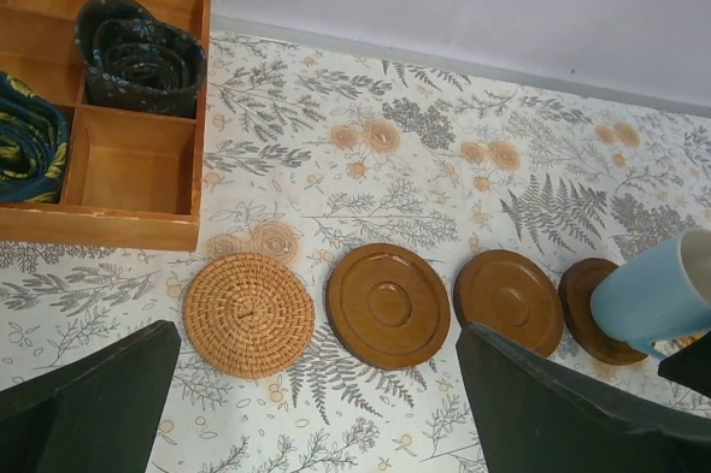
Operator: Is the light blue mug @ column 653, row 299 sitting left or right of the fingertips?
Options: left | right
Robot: right
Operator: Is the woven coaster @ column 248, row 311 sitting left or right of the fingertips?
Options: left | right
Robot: left
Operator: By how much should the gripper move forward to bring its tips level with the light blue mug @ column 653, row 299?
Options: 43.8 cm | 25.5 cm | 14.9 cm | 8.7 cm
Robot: 14.9 cm
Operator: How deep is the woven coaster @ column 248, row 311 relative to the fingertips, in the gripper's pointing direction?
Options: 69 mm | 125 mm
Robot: 125 mm
